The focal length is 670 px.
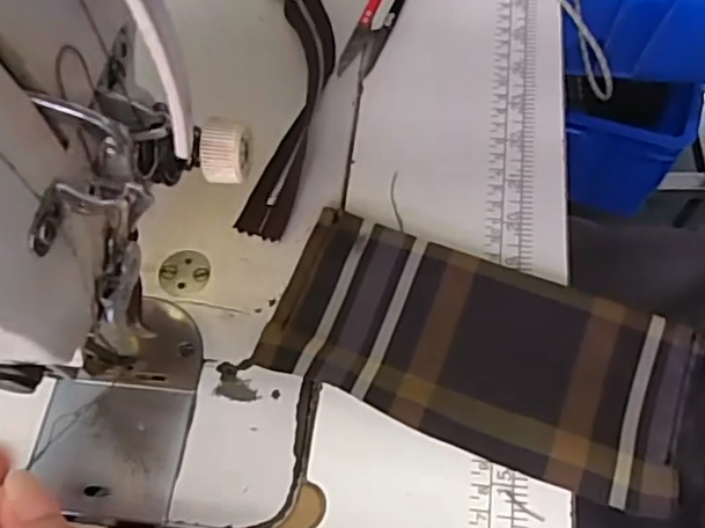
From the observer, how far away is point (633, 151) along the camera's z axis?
88.0 centimetres

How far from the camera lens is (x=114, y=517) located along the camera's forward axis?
0.909 ft

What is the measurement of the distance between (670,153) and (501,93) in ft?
1.914

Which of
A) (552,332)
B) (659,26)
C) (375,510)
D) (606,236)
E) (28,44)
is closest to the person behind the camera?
(28,44)

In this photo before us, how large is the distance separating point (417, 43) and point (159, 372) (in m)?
0.236

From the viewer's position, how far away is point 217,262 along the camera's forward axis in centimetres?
33.2

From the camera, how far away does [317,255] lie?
327mm

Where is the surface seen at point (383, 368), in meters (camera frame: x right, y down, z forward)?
(0.014, 0.047, 0.298)

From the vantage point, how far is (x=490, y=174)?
1.139 feet

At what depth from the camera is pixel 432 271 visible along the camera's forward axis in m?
0.316

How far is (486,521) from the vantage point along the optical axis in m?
0.270

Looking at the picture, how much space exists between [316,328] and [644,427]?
149 mm

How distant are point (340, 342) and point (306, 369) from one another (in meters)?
0.026

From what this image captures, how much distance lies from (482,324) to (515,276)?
3.0 cm

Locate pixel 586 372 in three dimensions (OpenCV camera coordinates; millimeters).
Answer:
(103, 48, 293)

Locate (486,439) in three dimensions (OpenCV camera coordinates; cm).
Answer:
(5.7, 7.4, 28.0)

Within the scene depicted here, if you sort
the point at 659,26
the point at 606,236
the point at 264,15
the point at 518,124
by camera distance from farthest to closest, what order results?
the point at 659,26, the point at 606,236, the point at 264,15, the point at 518,124

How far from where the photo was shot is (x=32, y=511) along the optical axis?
0.742ft

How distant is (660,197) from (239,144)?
1.003m

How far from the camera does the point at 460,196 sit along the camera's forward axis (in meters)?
0.341

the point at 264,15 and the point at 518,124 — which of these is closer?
the point at 518,124

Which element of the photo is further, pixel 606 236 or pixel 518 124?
pixel 606 236

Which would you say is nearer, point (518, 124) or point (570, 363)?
point (570, 363)
